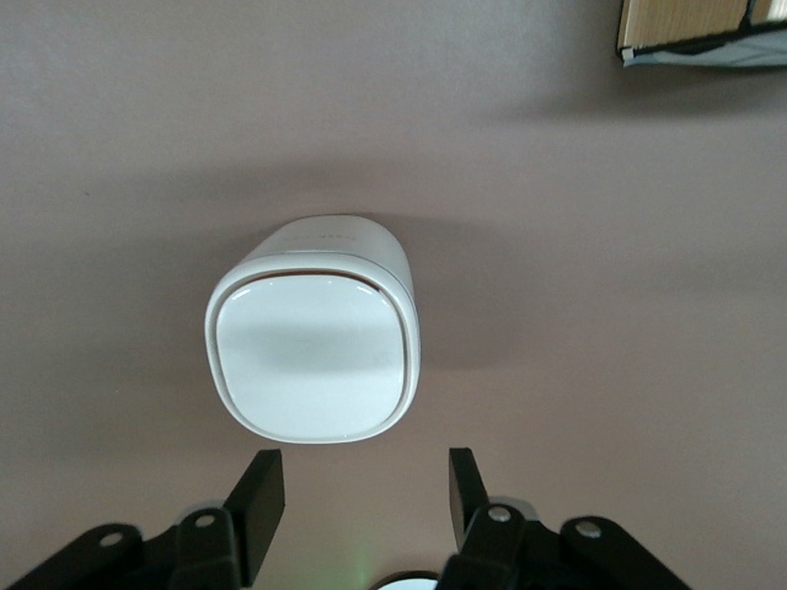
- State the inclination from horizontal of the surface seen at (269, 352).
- roughly 1°
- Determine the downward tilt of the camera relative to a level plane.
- roughly 67°
